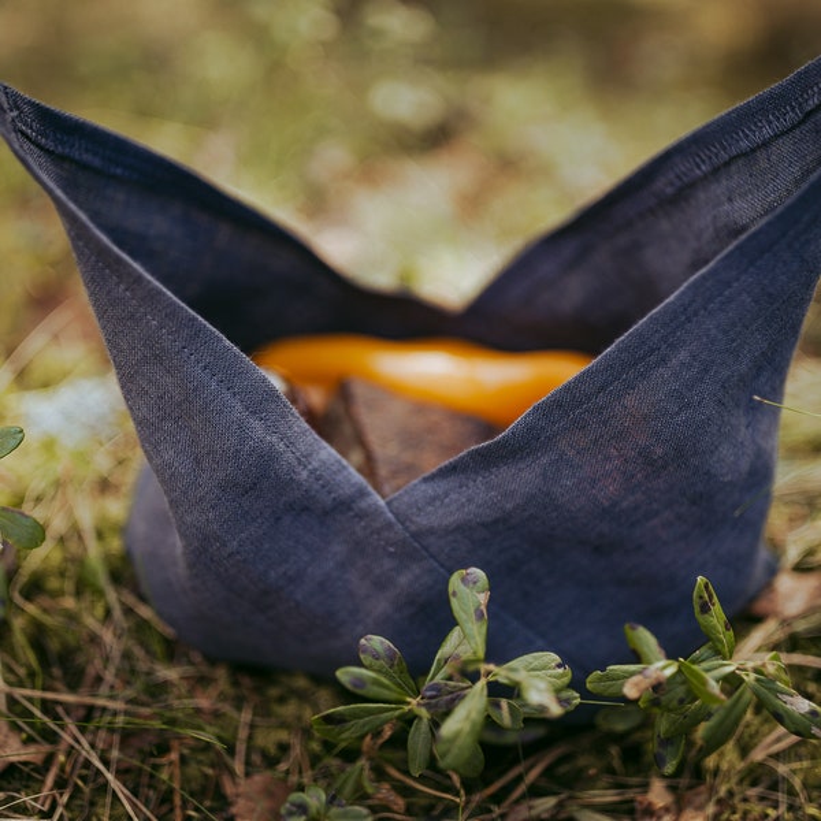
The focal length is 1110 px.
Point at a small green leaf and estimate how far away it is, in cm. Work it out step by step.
Pixel: (463, 732)
Opposite edges: (450, 769), (482, 679)
Apparent span = √((482 - 450)² + (769 - 679)²) = 96 px
Physical span ≈ 2.2 cm
Depth = focal length × physical span / apparent span = 1110 × 2.2 / 96 = 25.4 cm
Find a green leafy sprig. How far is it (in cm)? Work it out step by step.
Pixel: (448, 688)
Opposite edges: (314, 719), (563, 664)
Apparent span = √((563 - 314)² + (719 - 664)²) = 255 px
Physical span ≈ 6.1 cm
Depth = focal length × physical span / apparent span = 1110 × 6.1 / 255 = 26.6 cm
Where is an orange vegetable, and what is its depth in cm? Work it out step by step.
Pixel: (424, 370)
Opposite edges: (252, 356), (583, 367)
Apparent span = √((583 - 252)² + (367 - 356)²) = 331 px
Physical span ≈ 11.7 cm
Depth = focal length × physical span / apparent span = 1110 × 11.7 / 331 = 39.2 cm
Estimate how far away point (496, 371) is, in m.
0.390
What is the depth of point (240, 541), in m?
0.295
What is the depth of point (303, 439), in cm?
28.7
